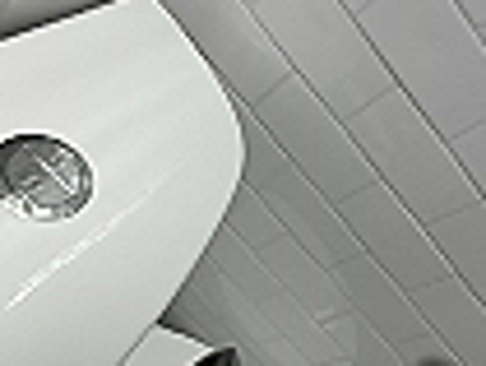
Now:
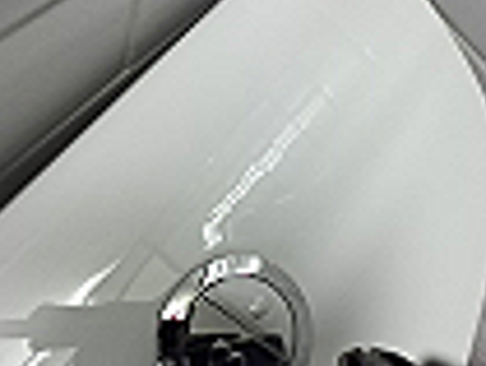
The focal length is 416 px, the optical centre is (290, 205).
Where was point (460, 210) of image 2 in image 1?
[205, 166]
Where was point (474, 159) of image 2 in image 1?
[220, 142]
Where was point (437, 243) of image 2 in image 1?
[186, 178]
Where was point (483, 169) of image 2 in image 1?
[226, 149]
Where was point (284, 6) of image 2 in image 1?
[97, 25]
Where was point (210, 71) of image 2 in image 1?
[38, 43]
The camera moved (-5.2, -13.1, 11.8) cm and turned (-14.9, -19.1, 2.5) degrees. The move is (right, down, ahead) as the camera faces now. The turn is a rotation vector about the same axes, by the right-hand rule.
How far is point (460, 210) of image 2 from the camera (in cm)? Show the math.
In image 1: (205, 166)
Lens distortion: small
Corrected for the turn = (205, 166) rotated by (14.9, 19.1, -2.5) degrees = (341, 53)
Shift in y = 53 - 210 = -157 px
Pixels from centre = 53 - 205 = -152 px
Depth = (focal length * move down - pixels from centre * move ahead) / shift = (416 * (-13.1) - (-152) * 11.8) / (-157) = (-5449.6 - (-1793.6)) / (-157) = -3656 / (-157) = 23.3 cm
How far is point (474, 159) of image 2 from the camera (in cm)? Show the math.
In image 1: (220, 142)
Lens distortion: small
Corrected for the turn = (220, 142) rotated by (14.9, 19.1, -2.5) degrees = (355, 24)
Shift in y = 24 - 159 = -135 px
Pixels from centre = 24 - 205 = -181 px
Depth = (focal length * move down - pixels from centre * move ahead) / shift = (416 * (-13.1) - (-181) * 11.8) / (-135) = (-5449.6 - (-2135.8)) / (-135) = -3313.8 / (-135) = 24.5 cm
